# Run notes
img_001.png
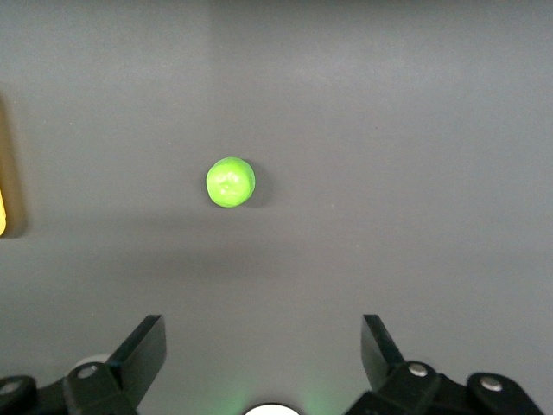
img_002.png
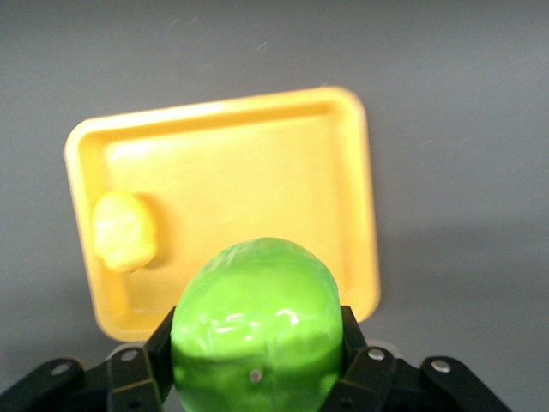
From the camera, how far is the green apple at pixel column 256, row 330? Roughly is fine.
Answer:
Approx. 5 in.
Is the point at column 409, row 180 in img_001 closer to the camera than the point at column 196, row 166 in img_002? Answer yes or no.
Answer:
No.
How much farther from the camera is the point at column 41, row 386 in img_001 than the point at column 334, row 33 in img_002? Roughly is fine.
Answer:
12 in.
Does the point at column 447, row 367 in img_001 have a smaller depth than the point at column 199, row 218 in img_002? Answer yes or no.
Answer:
No.
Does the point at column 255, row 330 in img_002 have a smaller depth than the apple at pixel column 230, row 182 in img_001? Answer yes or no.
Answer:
Yes.
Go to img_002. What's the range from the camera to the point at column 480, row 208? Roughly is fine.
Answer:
Approx. 15 in.
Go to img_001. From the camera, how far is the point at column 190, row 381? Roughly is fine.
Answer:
Approx. 26 in.
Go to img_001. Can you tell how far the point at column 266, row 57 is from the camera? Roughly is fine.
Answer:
Approx. 20 in.
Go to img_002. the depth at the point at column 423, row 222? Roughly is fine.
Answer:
Approx. 15 in.
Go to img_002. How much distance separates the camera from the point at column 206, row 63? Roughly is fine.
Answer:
Approx. 15 in.
